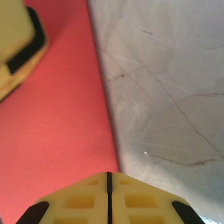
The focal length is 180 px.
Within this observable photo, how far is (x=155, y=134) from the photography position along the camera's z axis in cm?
9.2

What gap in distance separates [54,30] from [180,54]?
0.060 meters

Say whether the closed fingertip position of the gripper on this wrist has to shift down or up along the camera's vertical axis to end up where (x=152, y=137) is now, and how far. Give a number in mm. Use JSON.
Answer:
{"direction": "up", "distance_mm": 22}

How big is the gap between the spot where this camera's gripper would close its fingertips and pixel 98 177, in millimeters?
14

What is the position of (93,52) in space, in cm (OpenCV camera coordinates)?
(-1.0, -3.1, 9.5)

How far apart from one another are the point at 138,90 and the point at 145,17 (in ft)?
0.104

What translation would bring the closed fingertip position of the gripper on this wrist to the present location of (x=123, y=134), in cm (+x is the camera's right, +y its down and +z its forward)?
(0.7, -2.2, 1.2)

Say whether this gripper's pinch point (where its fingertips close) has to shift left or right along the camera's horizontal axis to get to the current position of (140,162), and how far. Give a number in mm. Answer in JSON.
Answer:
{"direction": "right", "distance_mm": 17}

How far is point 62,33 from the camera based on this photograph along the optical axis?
0.090 metres

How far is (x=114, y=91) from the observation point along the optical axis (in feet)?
0.325

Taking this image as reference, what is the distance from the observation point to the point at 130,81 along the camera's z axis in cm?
9.1

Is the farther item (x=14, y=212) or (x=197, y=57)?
(x=14, y=212)

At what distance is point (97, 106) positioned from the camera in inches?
3.95

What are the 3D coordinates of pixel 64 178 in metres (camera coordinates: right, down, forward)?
(-0.029, 0.040, 0.111)

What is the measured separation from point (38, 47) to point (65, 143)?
55mm

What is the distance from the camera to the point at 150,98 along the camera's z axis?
0.087 metres

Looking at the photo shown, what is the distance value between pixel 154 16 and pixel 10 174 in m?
0.113

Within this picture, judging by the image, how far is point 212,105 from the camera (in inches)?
2.81

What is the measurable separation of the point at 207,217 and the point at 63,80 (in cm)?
9.8

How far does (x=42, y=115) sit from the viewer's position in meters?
0.102

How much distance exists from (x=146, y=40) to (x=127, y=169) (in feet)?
0.243

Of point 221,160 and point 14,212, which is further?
point 14,212

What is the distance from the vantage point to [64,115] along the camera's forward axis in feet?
0.334

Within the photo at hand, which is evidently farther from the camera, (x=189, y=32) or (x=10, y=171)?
(x=10, y=171)

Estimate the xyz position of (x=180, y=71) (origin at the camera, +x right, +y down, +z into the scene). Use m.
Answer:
(0.027, -0.016, 0.075)
